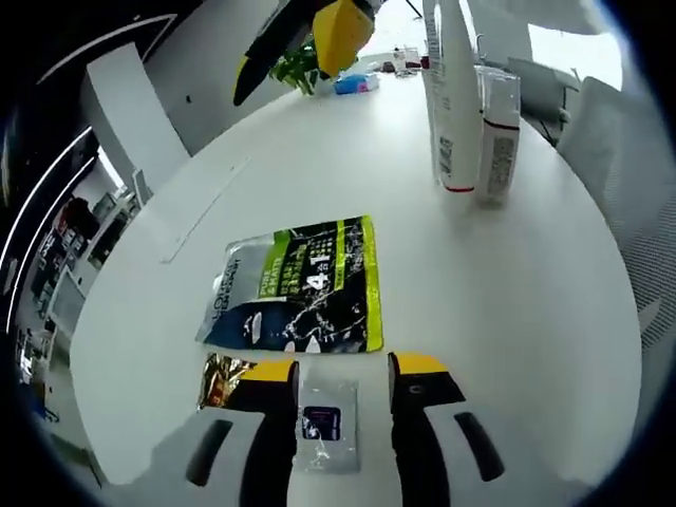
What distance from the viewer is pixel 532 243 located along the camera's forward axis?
138 millimetres

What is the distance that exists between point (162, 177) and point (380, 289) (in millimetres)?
2837

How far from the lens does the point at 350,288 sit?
16.0cm

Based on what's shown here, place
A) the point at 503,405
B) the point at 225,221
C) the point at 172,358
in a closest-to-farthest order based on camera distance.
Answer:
the point at 503,405 < the point at 172,358 < the point at 225,221

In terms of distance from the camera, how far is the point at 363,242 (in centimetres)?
18.6

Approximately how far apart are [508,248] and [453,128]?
0.339 ft

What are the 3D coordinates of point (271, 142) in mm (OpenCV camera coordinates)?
(-163, -259, 457)

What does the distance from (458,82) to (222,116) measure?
10.402ft

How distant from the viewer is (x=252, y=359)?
0.142 meters

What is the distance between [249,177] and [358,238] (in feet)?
0.861

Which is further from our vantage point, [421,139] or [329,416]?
[421,139]

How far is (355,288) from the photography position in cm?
15.9

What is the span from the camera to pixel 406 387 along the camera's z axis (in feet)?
0.240

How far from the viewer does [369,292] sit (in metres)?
0.155

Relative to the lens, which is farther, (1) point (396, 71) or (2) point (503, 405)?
(1) point (396, 71)

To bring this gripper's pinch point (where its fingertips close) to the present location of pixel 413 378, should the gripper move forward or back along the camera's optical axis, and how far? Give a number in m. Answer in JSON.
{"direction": "back", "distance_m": 0.047}

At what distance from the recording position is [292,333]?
14.8cm

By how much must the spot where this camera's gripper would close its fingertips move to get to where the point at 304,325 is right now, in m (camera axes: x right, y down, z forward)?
(-0.024, 0.000, 0.026)

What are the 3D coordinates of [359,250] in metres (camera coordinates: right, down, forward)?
(0.014, -0.002, 0.181)

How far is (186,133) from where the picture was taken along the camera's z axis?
236.4 cm

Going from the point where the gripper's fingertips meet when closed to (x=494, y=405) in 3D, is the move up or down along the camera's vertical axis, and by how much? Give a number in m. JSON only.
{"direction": "down", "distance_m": 0.037}

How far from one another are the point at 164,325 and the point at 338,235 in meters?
0.223

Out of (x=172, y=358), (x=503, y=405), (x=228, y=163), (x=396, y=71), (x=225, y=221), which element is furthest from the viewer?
(x=396, y=71)

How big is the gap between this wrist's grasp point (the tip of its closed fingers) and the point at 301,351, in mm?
32

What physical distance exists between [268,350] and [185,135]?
146.12 inches

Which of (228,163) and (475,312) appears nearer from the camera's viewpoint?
(475,312)

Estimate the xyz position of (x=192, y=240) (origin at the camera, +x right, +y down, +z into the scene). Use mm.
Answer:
(-220, -19, 276)
